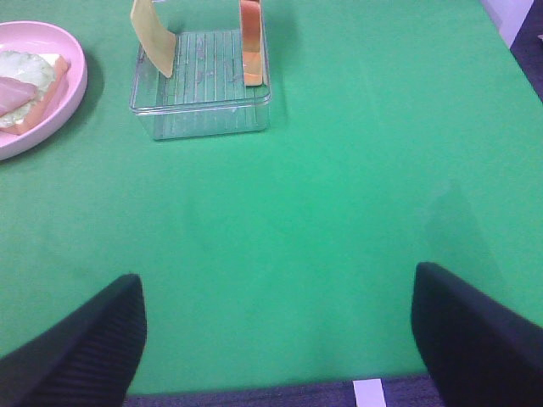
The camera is 0.33 m above the work surface.
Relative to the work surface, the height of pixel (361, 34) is 0.00 m.
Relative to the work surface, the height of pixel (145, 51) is 0.04 m.
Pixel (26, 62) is 0.03 m above the work surface.
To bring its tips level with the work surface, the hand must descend 0.21 m.
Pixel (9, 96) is 0.03 m above the work surface.
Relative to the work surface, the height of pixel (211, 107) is 0.05 m.
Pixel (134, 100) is 0.05 m above the work surface.
